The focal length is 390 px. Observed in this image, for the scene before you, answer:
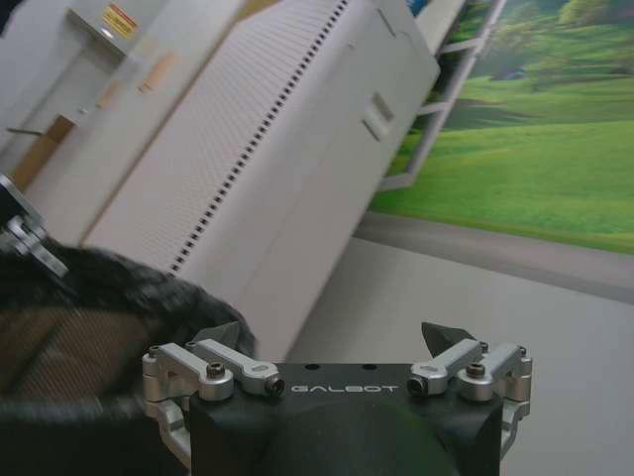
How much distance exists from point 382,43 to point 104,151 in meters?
1.01

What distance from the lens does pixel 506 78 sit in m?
1.01

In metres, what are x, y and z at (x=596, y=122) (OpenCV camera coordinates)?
(0.590, -0.249, 0.795)

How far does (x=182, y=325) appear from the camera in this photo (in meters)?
0.34

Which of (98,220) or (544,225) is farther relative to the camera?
(98,220)

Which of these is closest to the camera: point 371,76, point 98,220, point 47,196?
point 371,76

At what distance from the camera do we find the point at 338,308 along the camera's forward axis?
3.240 feet

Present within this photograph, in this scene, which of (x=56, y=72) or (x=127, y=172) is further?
(x=56, y=72)

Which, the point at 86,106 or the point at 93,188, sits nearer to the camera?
the point at 93,188

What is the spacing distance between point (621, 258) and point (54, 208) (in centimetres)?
158.4

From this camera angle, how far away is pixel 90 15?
8.432 feet

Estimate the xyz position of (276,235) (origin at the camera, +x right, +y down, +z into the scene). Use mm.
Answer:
(-61, -12, 677)

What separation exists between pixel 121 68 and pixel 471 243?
7.144ft

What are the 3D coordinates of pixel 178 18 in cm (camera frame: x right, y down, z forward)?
(-61.2, -103.0, 176.4)

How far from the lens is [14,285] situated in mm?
312

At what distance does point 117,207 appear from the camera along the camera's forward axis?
942mm

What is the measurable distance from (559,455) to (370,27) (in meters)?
0.78

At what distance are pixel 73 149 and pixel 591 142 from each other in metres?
1.97

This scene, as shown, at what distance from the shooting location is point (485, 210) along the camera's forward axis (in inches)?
33.83

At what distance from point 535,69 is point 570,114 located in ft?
0.65

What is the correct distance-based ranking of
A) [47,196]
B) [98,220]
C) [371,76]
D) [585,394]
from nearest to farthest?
1. [585,394]
2. [371,76]
3. [98,220]
4. [47,196]

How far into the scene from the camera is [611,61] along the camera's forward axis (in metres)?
0.84

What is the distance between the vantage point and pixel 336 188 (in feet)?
2.44
